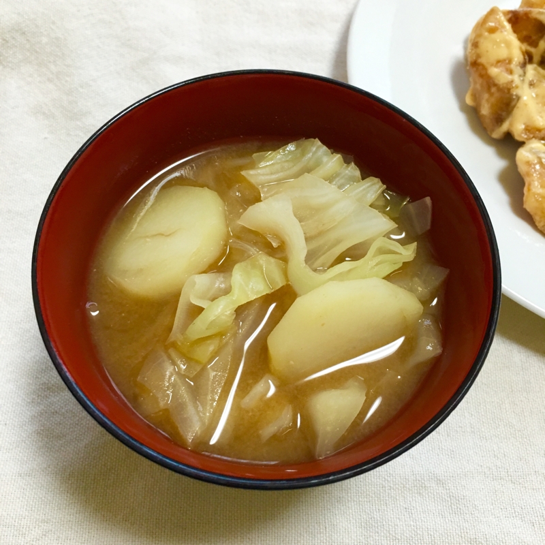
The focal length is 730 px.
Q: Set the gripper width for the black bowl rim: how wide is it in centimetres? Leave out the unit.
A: 10.1
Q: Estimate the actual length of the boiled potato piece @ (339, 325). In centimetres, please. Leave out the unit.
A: 4.0
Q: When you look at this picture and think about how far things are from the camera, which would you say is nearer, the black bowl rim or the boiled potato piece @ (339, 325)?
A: black bowl rim
